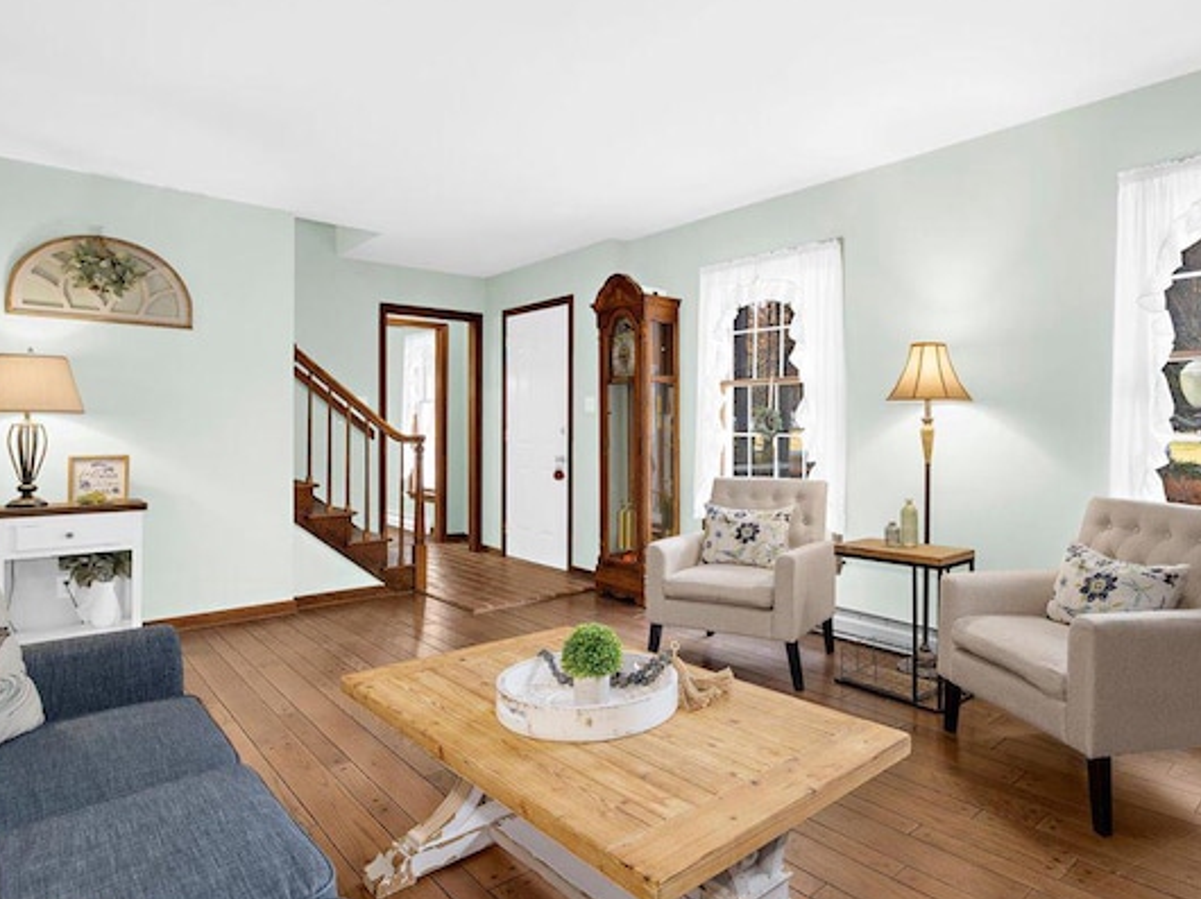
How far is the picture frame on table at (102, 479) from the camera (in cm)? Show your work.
Edges: (67, 479), (129, 479)
Actual size ≈ 33.4 cm
Apparent size = 129 - 67 = 62 px
Focal length ≈ 770 px
Depth = focal length · actual size / apparent size = 770 · 33.4 / 62 = 414.8 cm
